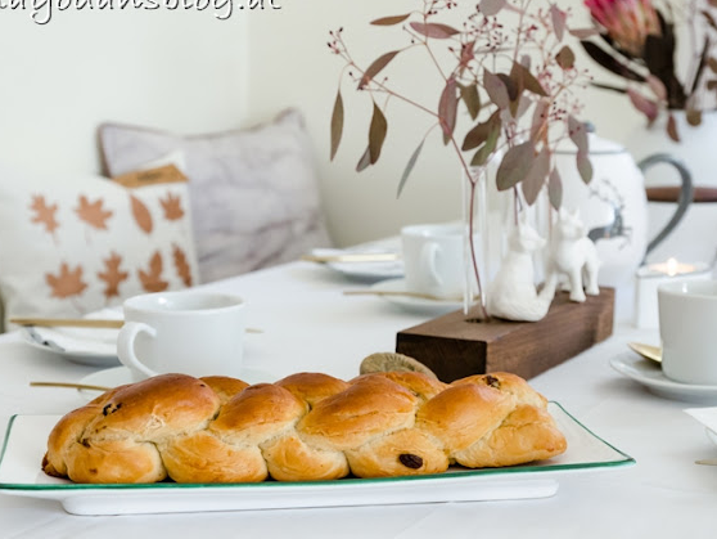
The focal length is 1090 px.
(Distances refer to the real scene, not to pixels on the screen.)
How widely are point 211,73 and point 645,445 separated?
6.88 feet

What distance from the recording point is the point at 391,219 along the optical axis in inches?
104

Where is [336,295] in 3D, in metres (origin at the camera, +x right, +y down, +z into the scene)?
(-0.03, 0.03, 1.37)

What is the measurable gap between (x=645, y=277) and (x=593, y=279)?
10cm

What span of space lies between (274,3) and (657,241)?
1.56 meters

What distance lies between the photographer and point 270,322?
121cm

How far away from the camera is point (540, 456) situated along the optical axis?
63 cm

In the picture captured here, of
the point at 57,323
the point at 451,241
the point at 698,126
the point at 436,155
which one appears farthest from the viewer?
the point at 436,155

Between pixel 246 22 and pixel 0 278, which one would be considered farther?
pixel 246 22

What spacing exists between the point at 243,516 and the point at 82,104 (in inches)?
72.6

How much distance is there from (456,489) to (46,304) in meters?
1.54

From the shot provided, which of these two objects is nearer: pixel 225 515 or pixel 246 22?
pixel 225 515

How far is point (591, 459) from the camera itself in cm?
64

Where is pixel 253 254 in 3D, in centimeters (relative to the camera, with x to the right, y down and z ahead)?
(-24, -4, 246)

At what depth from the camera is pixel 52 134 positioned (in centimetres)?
225

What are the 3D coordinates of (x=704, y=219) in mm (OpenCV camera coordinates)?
(471, -68, 1475)

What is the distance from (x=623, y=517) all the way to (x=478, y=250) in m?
0.55

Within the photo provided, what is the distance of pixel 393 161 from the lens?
8.49ft

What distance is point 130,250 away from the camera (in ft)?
7.07

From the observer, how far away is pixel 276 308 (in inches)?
50.9

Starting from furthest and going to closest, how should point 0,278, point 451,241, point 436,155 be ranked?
point 436,155 > point 0,278 > point 451,241

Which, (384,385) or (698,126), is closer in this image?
(384,385)

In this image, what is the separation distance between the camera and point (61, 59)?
2.25m
